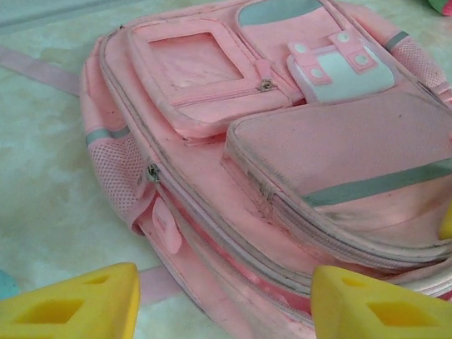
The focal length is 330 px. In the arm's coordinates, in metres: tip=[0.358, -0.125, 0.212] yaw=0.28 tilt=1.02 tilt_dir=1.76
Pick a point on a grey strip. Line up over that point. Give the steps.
Grey strip: at (356, 190)
Going straight down, the gripper lands at: (192, 331)
Error right in the image ≈ 0.085 m
Error up in the image ≈ 0.066 m
Image right, in the arm's axes = (cos(yaw), sin(yaw)) = (cos(0.28), sin(0.28)) = (0.961, 0.276)
Image up, in the arm's axes = (-sin(yaw), cos(yaw)) = (-0.276, 0.961)
Move = error right * image right + error up * image up = 0.085 * (0.961, 0.276) + 0.066 * (-0.276, 0.961) = (0.063, 0.087) m
Goal = tip + move = (0.358, -0.125) + (0.063, 0.087) = (0.421, -0.038) m
Length of the move = sqrt(0.063^2 + 0.087^2) = 0.107 m
Lined up before the move (within 0.02 m)? 0.107 >= 0.02, so no
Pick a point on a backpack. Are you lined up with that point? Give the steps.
Backpack: at (275, 133)
Going straight down, the gripper lands at: (192, 331)
Error right in the image ≈ 0.043 m
Error up in the image ≈ 0.114 m
Image right, in the arm's axes = (cos(yaw), sin(yaw)) = (cos(0.28), sin(0.28)) = (0.961, 0.276)
Image up, in the arm's axes = (-sin(yaw), cos(yaw)) = (-0.276, 0.961)
Move = error right * image right + error up * image up = 0.043 * (0.961, 0.276) + 0.114 * (-0.276, 0.961) = (0.010, 0.121) m
Goal = tip + move = (0.358, -0.125) + (0.010, 0.121) = (0.368, -0.004) m
Length of the move = sqrt(0.010^2 + 0.121^2) = 0.121 m
Lined up (within 0.02 m)? 0.121 >= 0.02, so no
